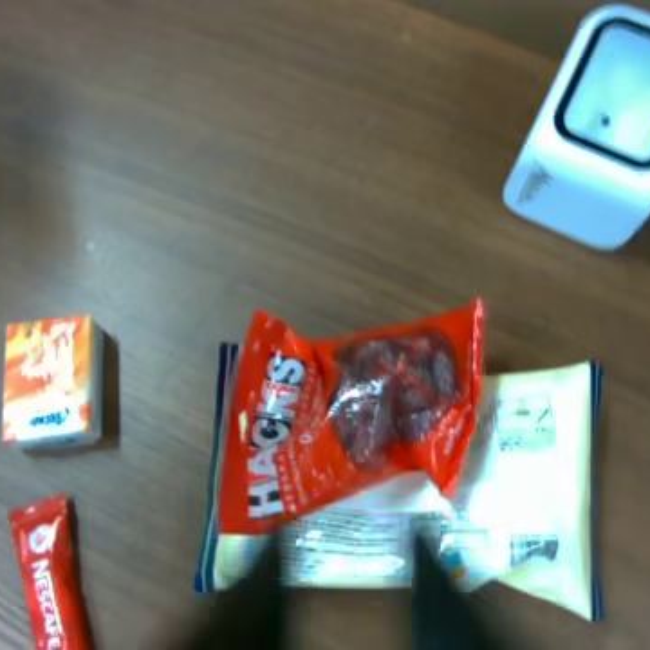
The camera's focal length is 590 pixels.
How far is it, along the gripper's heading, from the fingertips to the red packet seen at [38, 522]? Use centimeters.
18.2
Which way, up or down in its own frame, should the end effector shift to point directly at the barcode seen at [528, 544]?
down
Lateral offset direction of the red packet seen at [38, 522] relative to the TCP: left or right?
left
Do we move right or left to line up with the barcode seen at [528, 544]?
right
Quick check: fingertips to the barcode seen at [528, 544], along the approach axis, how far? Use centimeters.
15.5
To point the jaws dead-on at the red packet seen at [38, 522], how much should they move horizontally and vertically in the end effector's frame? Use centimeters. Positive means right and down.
-17.8, 17.0
